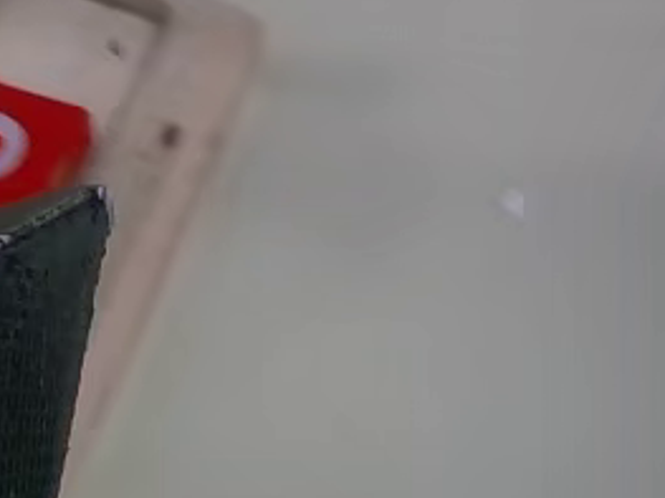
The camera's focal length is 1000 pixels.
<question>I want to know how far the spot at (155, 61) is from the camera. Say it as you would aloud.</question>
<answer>nineteen centimetres</answer>
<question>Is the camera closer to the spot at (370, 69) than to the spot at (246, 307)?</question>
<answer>no</answer>
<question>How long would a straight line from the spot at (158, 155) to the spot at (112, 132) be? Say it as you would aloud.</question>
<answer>one centimetre</answer>
